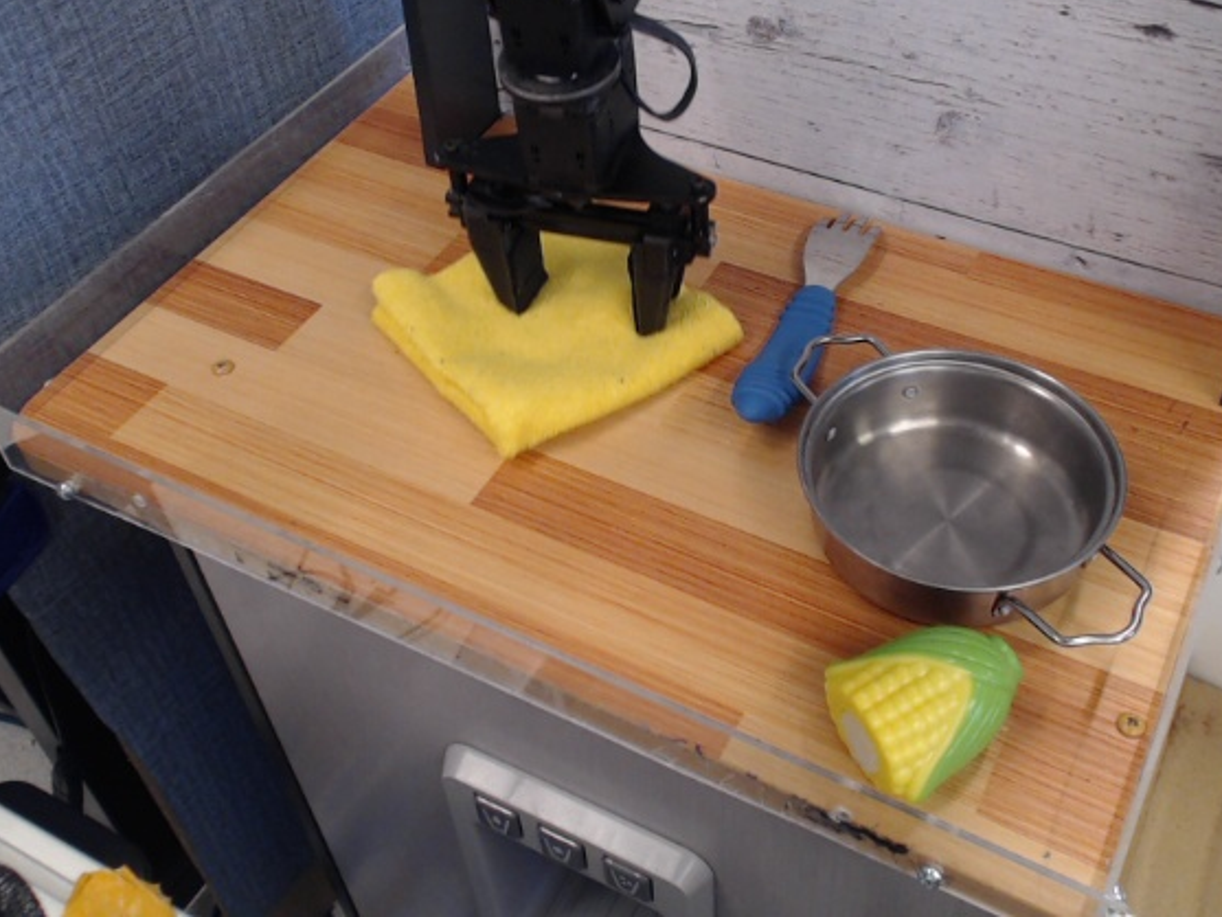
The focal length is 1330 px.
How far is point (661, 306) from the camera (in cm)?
49.1
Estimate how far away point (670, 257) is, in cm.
47.2
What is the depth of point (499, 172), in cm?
47.3
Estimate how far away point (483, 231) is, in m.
0.489
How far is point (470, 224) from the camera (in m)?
0.489
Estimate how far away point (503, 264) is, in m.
0.500
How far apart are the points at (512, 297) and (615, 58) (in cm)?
11.4
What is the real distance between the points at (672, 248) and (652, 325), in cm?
4.1
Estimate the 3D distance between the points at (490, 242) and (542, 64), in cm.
8.5
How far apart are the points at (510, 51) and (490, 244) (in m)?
0.087
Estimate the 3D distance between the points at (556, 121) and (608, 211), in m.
0.049
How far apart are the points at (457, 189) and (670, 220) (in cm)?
8.4
